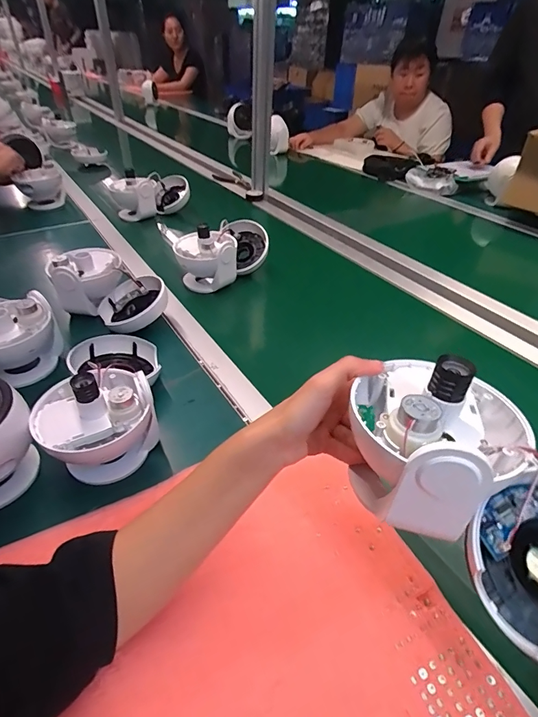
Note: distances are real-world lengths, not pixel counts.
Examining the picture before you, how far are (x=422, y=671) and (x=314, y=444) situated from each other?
188mm

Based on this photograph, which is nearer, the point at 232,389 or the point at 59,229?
the point at 232,389

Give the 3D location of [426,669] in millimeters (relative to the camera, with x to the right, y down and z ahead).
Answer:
(122, 241, 304)

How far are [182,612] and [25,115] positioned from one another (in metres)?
2.40

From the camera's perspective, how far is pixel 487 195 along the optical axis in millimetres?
1271

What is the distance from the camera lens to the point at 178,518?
0.29 metres

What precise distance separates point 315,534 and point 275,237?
0.84 m

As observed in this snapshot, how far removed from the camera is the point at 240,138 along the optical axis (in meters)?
1.78

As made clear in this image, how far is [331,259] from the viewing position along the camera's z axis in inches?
35.45

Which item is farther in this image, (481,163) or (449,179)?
(481,163)

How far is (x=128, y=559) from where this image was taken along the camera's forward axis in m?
0.29

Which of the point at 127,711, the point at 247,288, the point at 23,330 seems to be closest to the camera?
the point at 127,711

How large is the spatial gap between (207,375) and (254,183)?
2.553 feet

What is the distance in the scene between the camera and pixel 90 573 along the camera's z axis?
0.908 ft

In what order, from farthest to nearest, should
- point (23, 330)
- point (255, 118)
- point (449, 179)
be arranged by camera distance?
point (449, 179) → point (255, 118) → point (23, 330)

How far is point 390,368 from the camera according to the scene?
318 millimetres

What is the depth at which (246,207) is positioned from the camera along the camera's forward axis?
1163 millimetres

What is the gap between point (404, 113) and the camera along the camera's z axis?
1.68 metres

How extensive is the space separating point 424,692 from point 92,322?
65.0 cm

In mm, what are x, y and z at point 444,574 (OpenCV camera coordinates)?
(168, 206, 376)

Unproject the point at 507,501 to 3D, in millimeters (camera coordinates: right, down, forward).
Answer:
(168, 101, 278)

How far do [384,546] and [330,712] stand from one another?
5.38 inches

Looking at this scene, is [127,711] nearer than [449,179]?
Yes
